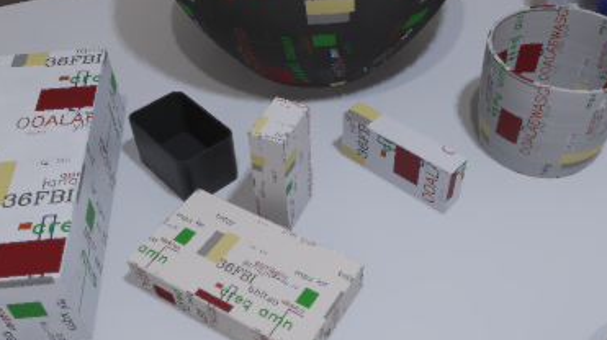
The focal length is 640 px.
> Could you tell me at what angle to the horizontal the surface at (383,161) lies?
About 90 deg
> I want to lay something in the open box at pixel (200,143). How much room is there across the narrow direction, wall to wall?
About 1.5 inches
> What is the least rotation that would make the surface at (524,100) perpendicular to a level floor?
About 2 deg
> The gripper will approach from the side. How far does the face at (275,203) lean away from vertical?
About 0 deg
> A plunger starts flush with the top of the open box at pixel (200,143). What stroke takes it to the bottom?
About 1.4 inches
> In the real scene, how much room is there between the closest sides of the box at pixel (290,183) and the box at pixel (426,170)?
About 1.7 inches
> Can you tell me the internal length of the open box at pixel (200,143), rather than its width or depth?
About 2.4 inches
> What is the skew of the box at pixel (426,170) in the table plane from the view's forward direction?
About 45 deg
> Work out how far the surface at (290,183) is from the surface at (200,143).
About 4.3 inches
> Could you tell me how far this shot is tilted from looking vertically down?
About 45 deg
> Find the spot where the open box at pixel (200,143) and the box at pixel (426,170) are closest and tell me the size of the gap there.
About 2.8 inches
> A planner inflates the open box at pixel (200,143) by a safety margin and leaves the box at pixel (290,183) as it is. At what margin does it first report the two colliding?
About 1.3 inches
